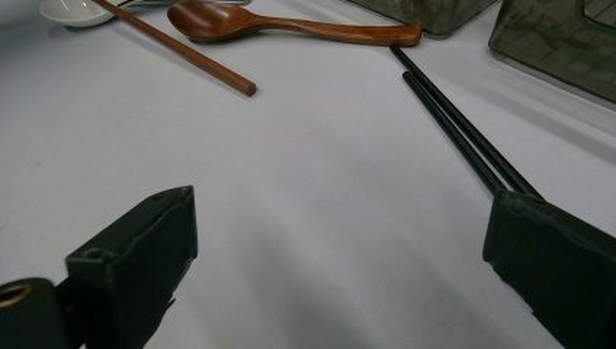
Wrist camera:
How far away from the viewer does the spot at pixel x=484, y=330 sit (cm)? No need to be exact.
10cm.
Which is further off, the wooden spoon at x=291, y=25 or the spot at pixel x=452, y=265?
The wooden spoon at x=291, y=25 is further.
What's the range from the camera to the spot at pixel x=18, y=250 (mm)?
153mm from the camera.
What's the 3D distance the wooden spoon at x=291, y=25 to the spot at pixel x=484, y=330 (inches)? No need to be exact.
Best guess: 8in.
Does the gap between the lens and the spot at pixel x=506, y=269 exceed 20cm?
No.
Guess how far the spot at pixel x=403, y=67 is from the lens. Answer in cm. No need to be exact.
Maybe 18cm.
